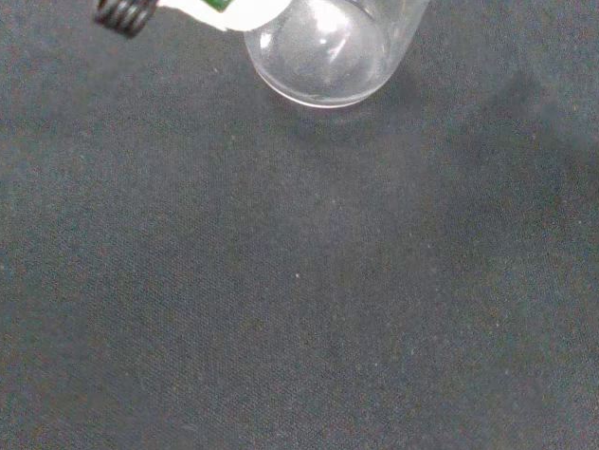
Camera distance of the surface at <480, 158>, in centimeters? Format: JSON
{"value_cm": 19.6}
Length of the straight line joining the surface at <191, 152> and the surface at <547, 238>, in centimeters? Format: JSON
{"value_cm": 11.6}
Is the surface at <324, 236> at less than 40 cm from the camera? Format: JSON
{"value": true}
